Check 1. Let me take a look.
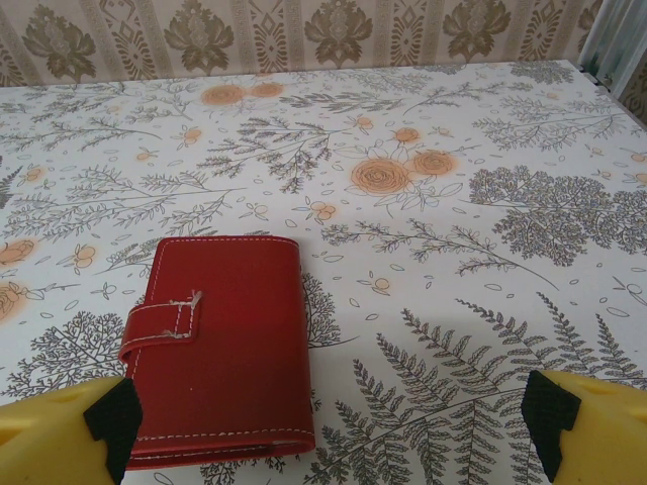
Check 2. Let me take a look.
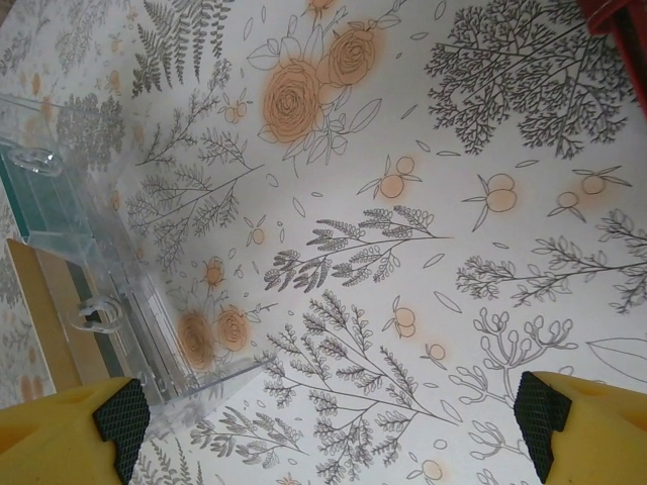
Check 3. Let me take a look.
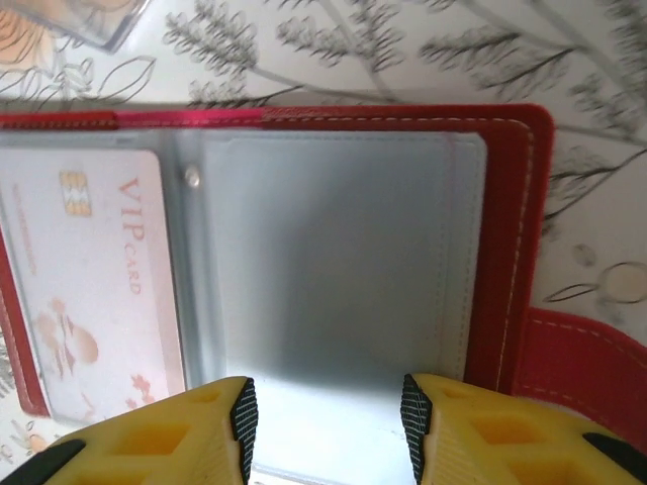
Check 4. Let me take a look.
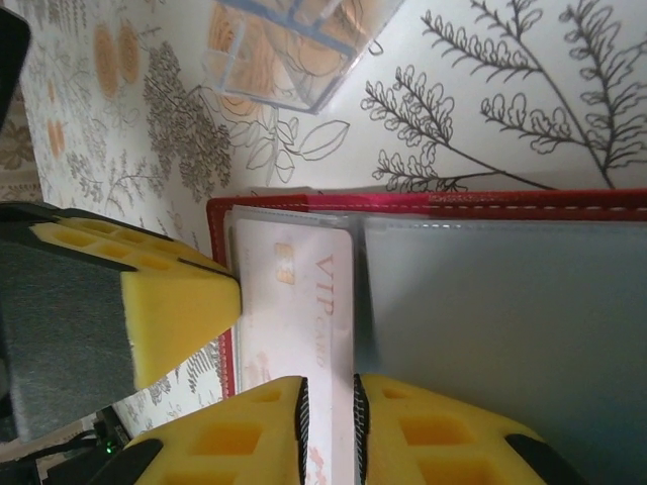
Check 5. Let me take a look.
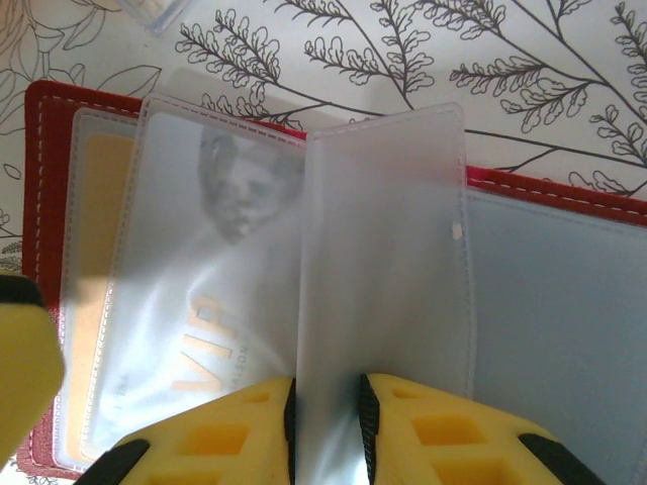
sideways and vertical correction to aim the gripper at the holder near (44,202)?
6.9 cm left, 4.1 cm up

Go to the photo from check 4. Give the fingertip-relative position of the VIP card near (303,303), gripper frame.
0.7 cm left, 1.2 cm up, 1.9 cm forward

